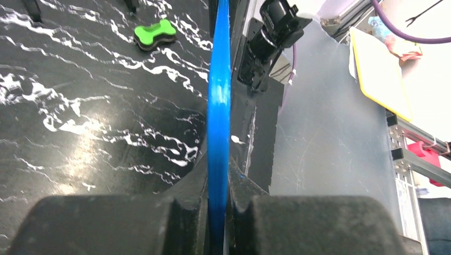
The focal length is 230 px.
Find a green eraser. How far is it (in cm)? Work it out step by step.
Pixel: (158, 33)
Edge pixels: (136, 40), (175, 29)
Span in the image = sqrt((175 - 136)^2 + (40 - 29)^2) = 41 px
Actual span ≈ 7.6 cm
Depth = focal length * actual span / span in the image = 230 * 7.6 / 41 = 42.6 cm
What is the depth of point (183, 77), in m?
0.42
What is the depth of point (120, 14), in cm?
41.1
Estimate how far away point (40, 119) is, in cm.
30.1
